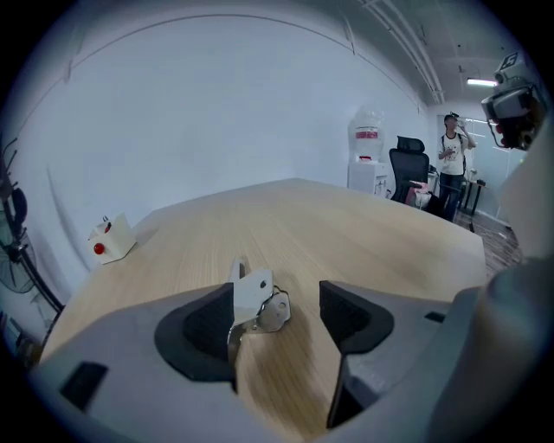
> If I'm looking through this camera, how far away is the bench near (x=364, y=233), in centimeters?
I'd say 25.9 cm.
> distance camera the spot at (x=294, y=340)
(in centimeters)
About 10.2 cm from the camera.
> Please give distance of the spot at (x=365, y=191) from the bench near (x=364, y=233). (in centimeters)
Just about 116.6 cm.
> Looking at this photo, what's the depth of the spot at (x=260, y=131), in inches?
Looks like 29.5 in.
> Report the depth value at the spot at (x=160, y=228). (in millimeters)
The spot at (x=160, y=228) sits about 371 mm away.
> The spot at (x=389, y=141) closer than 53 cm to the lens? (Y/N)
N
